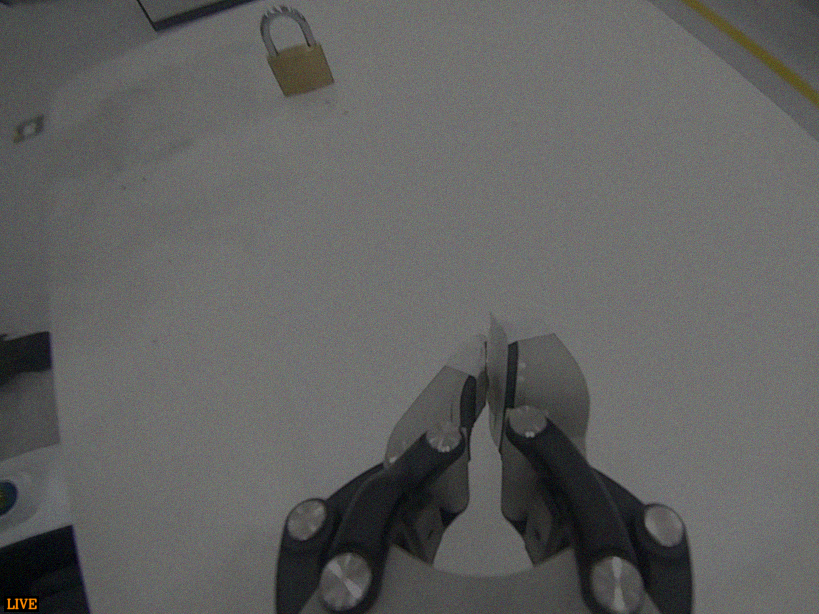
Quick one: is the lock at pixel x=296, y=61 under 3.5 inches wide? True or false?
true

